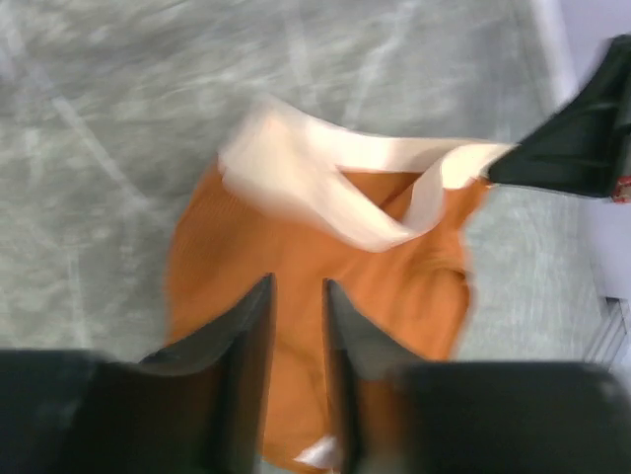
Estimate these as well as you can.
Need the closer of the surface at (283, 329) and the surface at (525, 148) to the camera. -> surface at (283, 329)
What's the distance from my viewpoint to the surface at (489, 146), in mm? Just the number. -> 305
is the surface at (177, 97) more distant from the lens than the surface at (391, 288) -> No.
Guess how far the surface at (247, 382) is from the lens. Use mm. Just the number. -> 96
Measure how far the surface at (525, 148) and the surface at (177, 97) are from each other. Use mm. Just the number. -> 248
